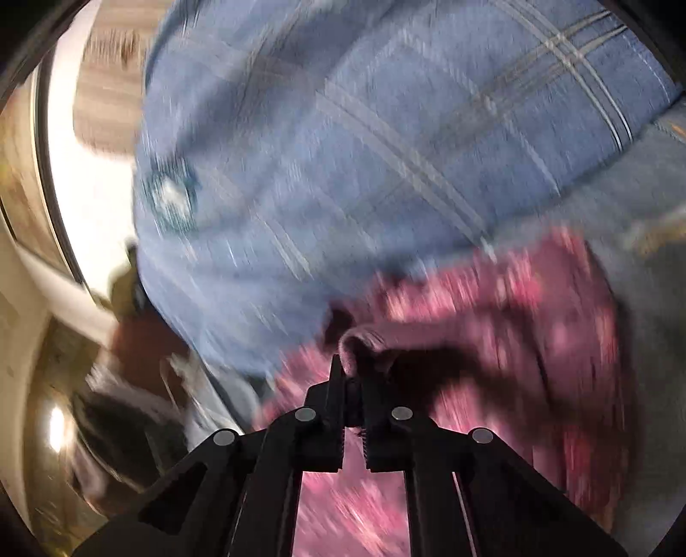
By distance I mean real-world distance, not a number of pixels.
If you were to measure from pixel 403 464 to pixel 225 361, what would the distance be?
24.63 inches

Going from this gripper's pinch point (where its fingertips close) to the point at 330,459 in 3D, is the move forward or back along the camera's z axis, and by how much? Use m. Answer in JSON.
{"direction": "back", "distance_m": 0.064}

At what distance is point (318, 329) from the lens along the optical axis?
1.194ft

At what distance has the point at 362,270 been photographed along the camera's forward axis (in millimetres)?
253

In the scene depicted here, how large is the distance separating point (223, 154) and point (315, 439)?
10.69 inches

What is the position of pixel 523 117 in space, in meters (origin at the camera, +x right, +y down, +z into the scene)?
(0.111, -0.110, 0.110)

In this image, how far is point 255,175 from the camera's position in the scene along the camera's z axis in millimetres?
234

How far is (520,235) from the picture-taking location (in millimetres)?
157

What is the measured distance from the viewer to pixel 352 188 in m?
0.202

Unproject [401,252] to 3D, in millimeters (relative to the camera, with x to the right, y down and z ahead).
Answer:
(46, -35, 222)

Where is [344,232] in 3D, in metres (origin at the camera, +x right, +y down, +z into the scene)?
(-0.003, -0.054, 0.232)

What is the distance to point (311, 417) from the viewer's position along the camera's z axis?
7.5cm

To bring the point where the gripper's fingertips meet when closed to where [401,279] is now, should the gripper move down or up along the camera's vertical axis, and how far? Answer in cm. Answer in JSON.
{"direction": "up", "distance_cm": 4.9}

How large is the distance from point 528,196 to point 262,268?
28.7cm

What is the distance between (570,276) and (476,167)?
0.101m

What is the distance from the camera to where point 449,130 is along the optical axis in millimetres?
141

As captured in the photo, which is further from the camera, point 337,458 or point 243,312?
point 243,312

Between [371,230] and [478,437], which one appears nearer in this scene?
[478,437]

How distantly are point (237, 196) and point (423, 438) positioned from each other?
0.284m

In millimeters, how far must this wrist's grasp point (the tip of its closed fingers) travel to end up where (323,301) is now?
190

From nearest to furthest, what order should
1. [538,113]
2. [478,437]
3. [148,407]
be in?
[478,437], [538,113], [148,407]

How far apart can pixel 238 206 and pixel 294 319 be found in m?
0.172

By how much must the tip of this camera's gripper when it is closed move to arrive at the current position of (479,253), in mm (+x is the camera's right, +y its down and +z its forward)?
(102, -68, 58)

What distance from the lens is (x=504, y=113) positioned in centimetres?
11.5

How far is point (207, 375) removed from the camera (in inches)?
24.83

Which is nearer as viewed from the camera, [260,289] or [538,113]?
[538,113]

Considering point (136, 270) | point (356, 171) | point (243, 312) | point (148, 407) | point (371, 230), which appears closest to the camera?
point (356, 171)
